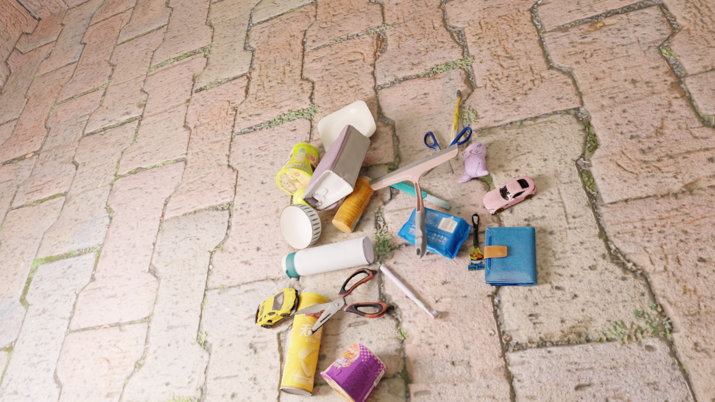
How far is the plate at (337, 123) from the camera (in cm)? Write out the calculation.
Edges: (319, 135), (372, 115)
True size across the view ≈ 16.3 cm
Size in the image = √((372 − 319)² + (135 − 115)²) = 57 px
Focal length ≈ 510 px
Depth = focal length × true size ÷ size in the image = 510 × 16.3 ÷ 57 = 145.8 cm
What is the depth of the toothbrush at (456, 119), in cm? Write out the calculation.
Edges: (459, 89), (453, 140)
True size across the view ≈ 13.6 cm
Size in the image = √((459 − 453)² + (140 − 89)²) = 51 px
Depth = focal length × true size ÷ size in the image = 510 × 13.6 ÷ 51 = 136.0 cm
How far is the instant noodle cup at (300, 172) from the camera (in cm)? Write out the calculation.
Edges: (312, 145), (284, 192)
True size across the view ≈ 15.1 cm
Size in the image = √((312 − 284)² + (192 − 145)²) = 55 px
Depth = focal length × true size ÷ size in the image = 510 × 15.1 ÷ 55 = 140.0 cm
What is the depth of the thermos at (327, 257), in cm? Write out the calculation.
Edges: (281, 267), (373, 248)
True size across the view ≈ 22.6 cm
Size in the image = √((373 − 281)² + (267 − 248)²) = 94 px
Depth = focal length × true size ÷ size in the image = 510 × 22.6 ÷ 94 = 122.6 cm
